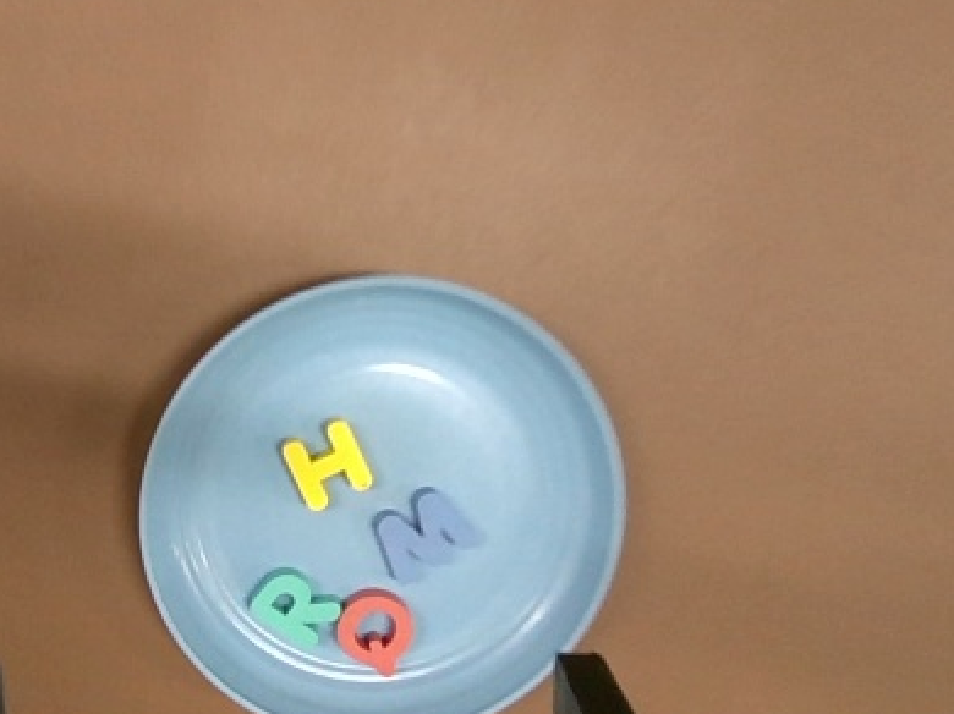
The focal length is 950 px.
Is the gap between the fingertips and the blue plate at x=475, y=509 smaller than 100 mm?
No
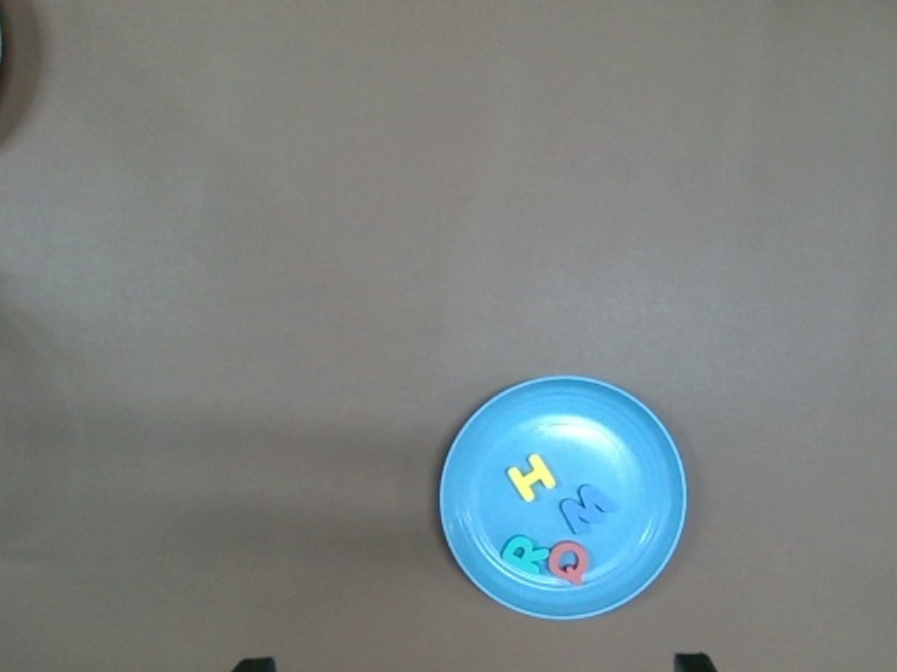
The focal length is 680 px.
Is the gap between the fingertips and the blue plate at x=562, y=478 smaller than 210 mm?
No
